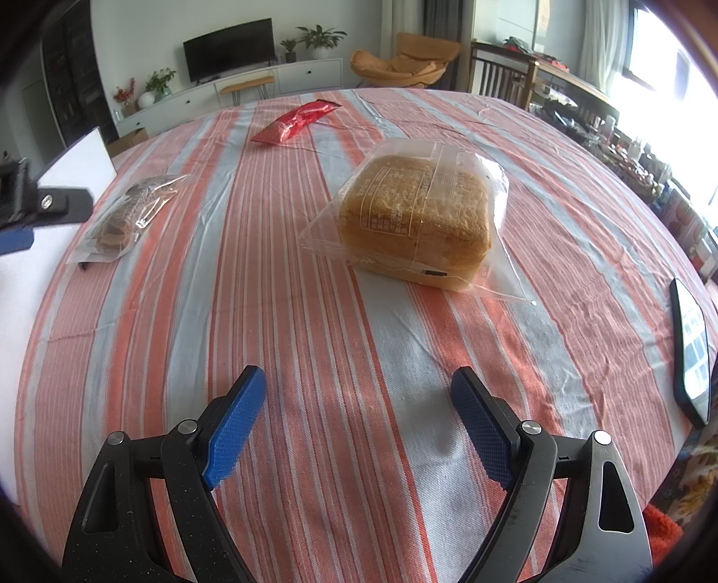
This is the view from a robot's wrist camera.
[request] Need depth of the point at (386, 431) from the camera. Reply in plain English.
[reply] The estimated depth of the point at (386, 431) from the camera is 104 millimeters.
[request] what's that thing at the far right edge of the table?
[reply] a smartphone
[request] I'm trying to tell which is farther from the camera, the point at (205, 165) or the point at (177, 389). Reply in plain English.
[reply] Between the point at (177, 389) and the point at (205, 165), the one that lies farther from the camera is the point at (205, 165).
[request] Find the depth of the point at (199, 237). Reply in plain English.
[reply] The point at (199, 237) appears at a camera distance of 179 millimeters.
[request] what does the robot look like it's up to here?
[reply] it seems to be getting ready to pick up packaged food from a table.
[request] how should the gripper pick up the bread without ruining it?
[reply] squeeze it gently from the sides so it doesn't get crushed.
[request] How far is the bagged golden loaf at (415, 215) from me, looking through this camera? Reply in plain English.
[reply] From the viewpoint of this photo, the bagged golden loaf at (415, 215) is 115 millimeters away.
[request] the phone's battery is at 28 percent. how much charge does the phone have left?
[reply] 28 percent
